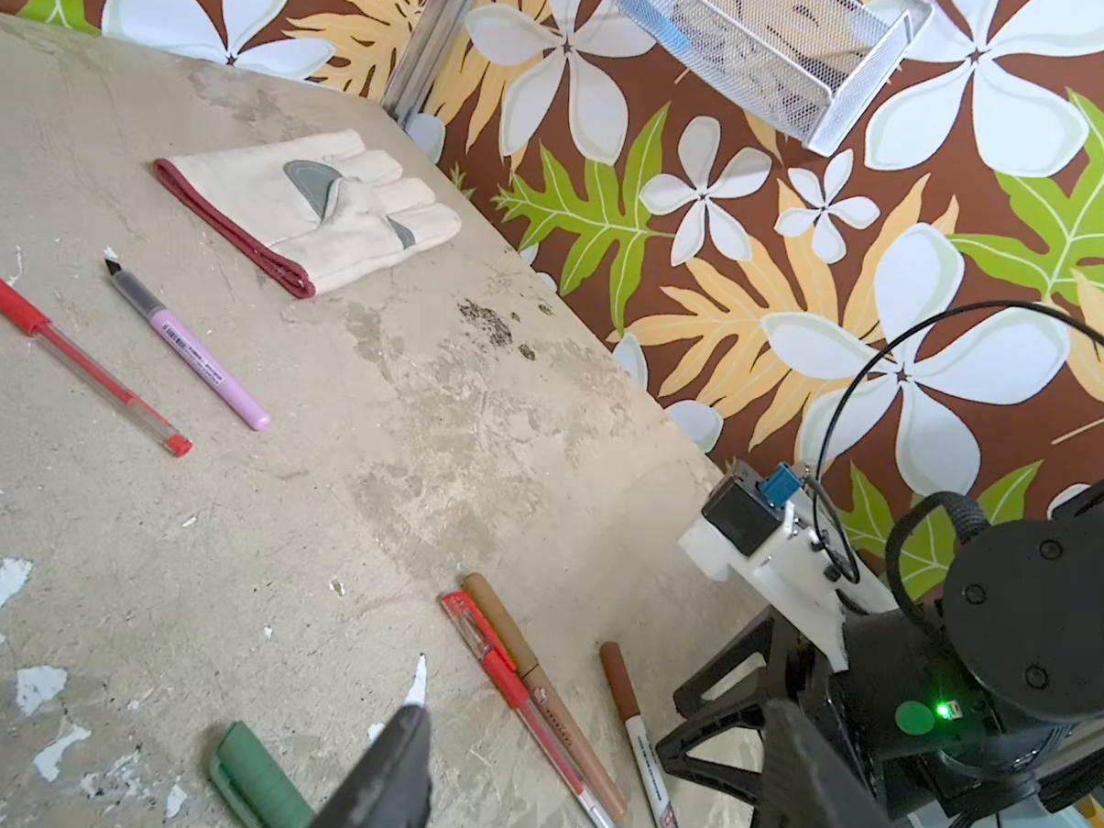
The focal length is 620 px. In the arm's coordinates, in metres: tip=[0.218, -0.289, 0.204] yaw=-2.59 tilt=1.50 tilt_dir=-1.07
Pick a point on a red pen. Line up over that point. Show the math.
Red pen: pixel (475, 630)
Going straight down, the gripper lands: below the image
Offset right in the image ≈ 0.054 m
Offset up in the image ≈ 0.163 m
Image right, in the arm's axes = (cos(yaw), sin(yaw)) = (cos(-2.59), sin(-2.59)) = (-0.852, -0.524)
Image up, in the arm's axes = (-sin(yaw), cos(yaw)) = (0.524, -0.852)
Move = offset right · image right + offset up · image up = 0.054 · (-0.852, -0.524) + 0.163 · (0.524, -0.852) = (0.039, -0.167) m
Target = tip + move = (0.218, -0.289) + (0.039, -0.167) = (0.257, -0.456) m
Distance to move = √(0.039² + (-0.167)²) = 0.171 m
Lined up to begin with (within 0.02 m)? 0.171 ≥ 0.02, so no
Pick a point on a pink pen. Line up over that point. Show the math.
Pink pen: pixel (164, 320)
Going straight down, the gripper lands: below the image
Offset right in the image ≈ -0.155 m
Offset up in the image ≈ 0.248 m
Image right, in the arm's axes = (cos(yaw), sin(yaw)) = (cos(-2.59), sin(-2.59)) = (-0.852, -0.524)
Image up, in the arm's axes = (-sin(yaw), cos(yaw)) = (0.524, -0.852)
Move = offset right · image right + offset up · image up = -0.155 · (-0.852, -0.524) + 0.248 · (0.524, -0.852) = (0.262, -0.130) m
Target = tip + move = (0.218, -0.289) + (0.262, -0.130) = (0.480, -0.419) m
Distance to move = √(0.262² + (-0.130)²) = 0.292 m
Lined up to begin with (within 0.02 m)? 0.292 ≥ 0.02, so no
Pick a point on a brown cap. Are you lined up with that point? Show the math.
Brown cap: pixel (610, 648)
Going straight down, the gripper lands: below the image
Offset right in the image ≈ 0.143 m
Offset up in the image ≈ 0.191 m
Image right, in the arm's axes = (cos(yaw), sin(yaw)) = (cos(-2.59), sin(-2.59)) = (-0.852, -0.524)
Image up, in the arm's axes = (-sin(yaw), cos(yaw)) = (0.524, -0.852)
Move = offset right · image right + offset up · image up = 0.143 · (-0.852, -0.524) + 0.191 · (0.524, -0.852) = (-0.022, -0.238) m
Target = tip + move = (0.218, -0.289) + (-0.022, -0.238) = (0.196, -0.527) m
Distance to move = √((-0.022)² + (-0.238)²) = 0.239 m
Lined up (within 0.02 m)? 0.239 ≥ 0.02, so no
